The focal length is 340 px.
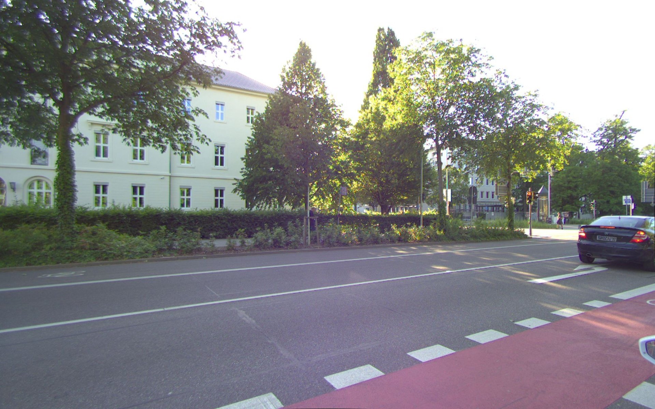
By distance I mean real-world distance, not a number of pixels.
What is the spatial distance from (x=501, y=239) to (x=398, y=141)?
307 inches

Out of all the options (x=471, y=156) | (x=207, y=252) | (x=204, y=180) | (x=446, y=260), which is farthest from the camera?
(x=204, y=180)

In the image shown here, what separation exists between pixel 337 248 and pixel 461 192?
53.7 meters

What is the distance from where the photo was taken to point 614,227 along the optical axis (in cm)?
910

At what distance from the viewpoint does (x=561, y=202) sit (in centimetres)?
5420

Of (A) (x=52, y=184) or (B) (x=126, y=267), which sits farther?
(A) (x=52, y=184)

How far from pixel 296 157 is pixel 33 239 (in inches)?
347

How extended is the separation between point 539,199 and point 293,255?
1809 inches

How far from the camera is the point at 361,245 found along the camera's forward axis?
49.9 ft

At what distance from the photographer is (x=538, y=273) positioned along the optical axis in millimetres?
7857

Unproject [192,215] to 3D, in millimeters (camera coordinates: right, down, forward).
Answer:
(-7114, 445, 17374)

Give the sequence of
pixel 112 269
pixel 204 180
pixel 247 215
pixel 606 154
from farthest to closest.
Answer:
1. pixel 606 154
2. pixel 204 180
3. pixel 247 215
4. pixel 112 269

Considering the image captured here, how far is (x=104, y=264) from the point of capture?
9609 millimetres

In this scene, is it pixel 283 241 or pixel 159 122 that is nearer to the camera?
pixel 159 122

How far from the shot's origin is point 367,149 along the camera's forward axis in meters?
22.0

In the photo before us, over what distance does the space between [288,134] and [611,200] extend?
61.5 m

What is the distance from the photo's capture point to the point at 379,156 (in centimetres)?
2538

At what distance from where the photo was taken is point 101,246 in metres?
10.5

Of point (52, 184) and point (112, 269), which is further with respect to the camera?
point (52, 184)

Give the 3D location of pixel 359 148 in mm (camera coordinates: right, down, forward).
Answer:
(2195, -4197, 25006)

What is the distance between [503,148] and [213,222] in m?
20.1

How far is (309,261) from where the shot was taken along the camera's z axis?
982 centimetres

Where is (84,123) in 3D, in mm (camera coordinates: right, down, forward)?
(-19645, -6415, 26871)
